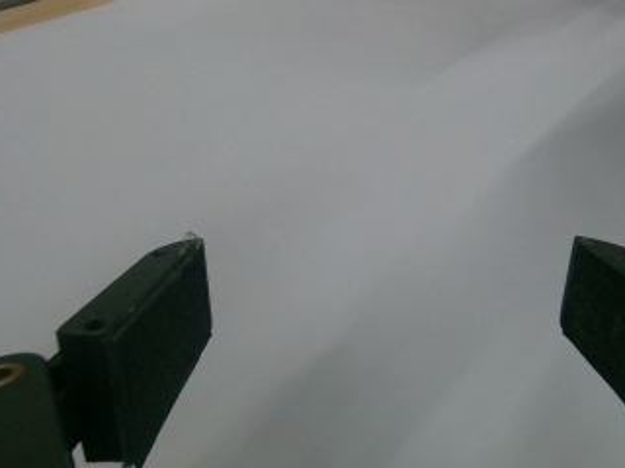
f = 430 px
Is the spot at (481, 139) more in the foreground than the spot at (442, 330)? no
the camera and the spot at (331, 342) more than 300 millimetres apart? no
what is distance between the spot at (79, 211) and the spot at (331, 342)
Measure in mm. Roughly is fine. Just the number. 133
